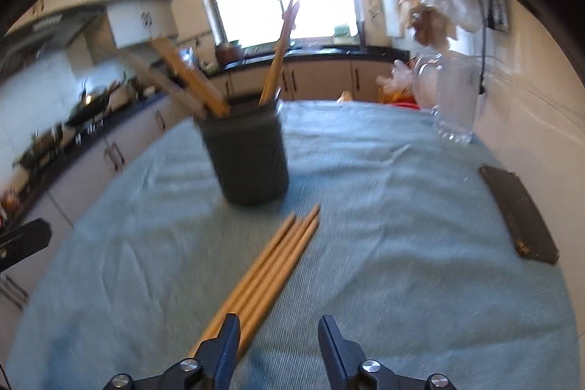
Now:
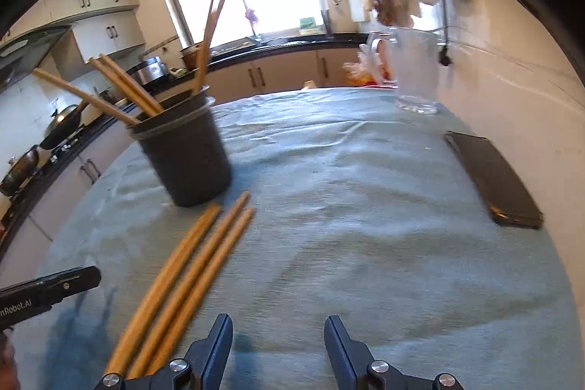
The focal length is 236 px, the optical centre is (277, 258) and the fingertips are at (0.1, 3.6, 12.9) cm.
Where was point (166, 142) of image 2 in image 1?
[230, 142]
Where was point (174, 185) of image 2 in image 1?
[233, 185]
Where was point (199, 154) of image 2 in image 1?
[264, 159]
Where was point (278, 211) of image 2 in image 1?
[339, 224]
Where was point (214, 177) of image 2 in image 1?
[274, 182]
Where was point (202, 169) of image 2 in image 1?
[264, 174]
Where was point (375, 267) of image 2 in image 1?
[421, 286]
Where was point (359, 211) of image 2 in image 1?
[409, 233]
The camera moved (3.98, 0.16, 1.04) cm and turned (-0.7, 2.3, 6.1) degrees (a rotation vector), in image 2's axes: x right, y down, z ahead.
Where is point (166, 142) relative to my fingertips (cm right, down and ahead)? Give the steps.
In image 1: (230, 142)
Lens distortion: too large to triangulate
Estimated depth ≈ 16.1 cm
Right of the camera ≈ -9.2 cm
Down from the camera ≈ -9.6 cm
Offset = (right, down, depth) - fingertips = (-9.2, -9.6, 16.1) - (0.1, 3.6, 12.9) = (-9.3, -13.2, 3.2) cm
Between the fingers? no
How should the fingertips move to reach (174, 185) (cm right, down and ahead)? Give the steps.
In image 1: (233, 185)
Lens distortion: too large to triangulate
Estimated depth ≈ 20.1 cm
Right of the camera ≈ -9.7 cm
Down from the camera ≈ -6.9 cm
Offset = (right, down, depth) - fingertips = (-9.7, -6.9, 20.1) - (0.1, 3.6, 12.9) = (-9.8, -10.5, 7.2) cm
Between the fingers? no
